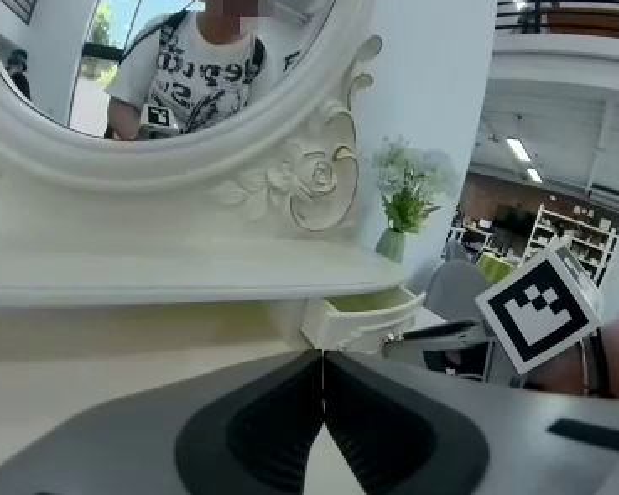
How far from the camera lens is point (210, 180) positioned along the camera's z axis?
26.4cm

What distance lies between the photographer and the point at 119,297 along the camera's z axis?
0.559ft

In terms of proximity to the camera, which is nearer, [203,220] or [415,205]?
[203,220]

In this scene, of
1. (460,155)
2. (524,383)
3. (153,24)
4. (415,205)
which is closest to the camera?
(524,383)

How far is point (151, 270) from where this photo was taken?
207mm

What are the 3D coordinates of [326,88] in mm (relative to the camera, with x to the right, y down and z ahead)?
(20, -200, 282)

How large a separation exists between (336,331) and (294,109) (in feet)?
0.83

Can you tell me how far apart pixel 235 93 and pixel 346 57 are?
0.501 feet

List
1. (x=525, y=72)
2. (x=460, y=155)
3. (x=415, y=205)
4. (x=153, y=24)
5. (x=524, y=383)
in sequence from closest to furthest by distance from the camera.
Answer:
1. (x=524, y=383)
2. (x=153, y=24)
3. (x=415, y=205)
4. (x=460, y=155)
5. (x=525, y=72)

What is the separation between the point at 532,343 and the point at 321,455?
17.8 centimetres

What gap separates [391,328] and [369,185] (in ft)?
0.80

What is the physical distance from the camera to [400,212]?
1.236ft

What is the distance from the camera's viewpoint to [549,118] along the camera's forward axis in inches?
78.92

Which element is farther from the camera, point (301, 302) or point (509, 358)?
point (301, 302)

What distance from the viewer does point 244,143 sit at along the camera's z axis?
259mm

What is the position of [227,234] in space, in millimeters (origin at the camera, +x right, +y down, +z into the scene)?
(-101, -16, 304)

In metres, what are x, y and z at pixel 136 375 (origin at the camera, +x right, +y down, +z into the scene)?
(-0.157, 0.118, 0.197)

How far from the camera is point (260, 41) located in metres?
0.24

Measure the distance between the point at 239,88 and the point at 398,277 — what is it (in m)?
0.30

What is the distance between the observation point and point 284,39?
253 millimetres

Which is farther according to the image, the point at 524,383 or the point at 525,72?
the point at 525,72

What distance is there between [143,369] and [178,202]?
0.17 meters

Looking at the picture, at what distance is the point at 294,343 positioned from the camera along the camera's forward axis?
0.29 metres
